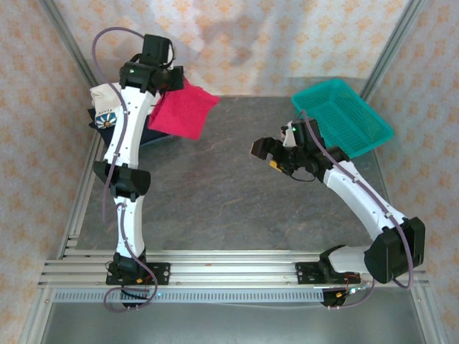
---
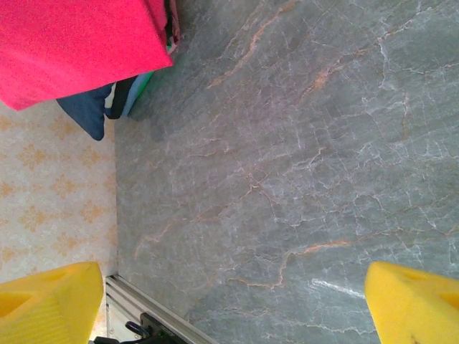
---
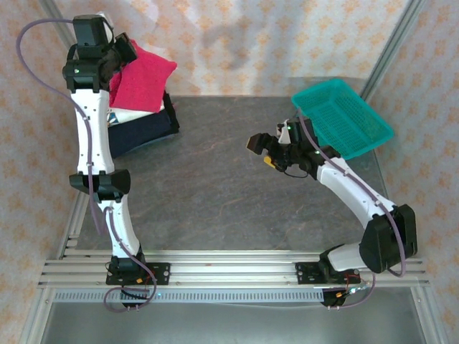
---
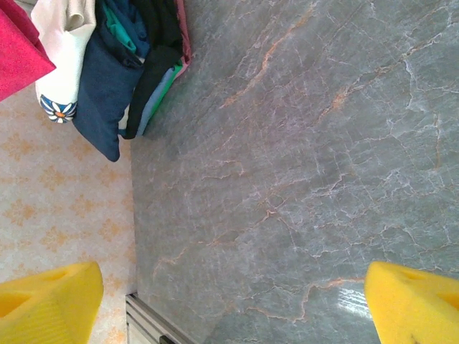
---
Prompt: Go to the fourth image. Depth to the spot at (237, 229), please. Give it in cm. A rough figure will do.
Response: 39

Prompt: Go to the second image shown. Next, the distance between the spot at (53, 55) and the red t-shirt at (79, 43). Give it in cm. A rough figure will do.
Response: 3

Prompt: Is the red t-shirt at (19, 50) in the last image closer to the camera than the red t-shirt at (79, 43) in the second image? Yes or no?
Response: no

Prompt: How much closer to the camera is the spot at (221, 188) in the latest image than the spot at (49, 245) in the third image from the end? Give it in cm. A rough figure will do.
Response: 24

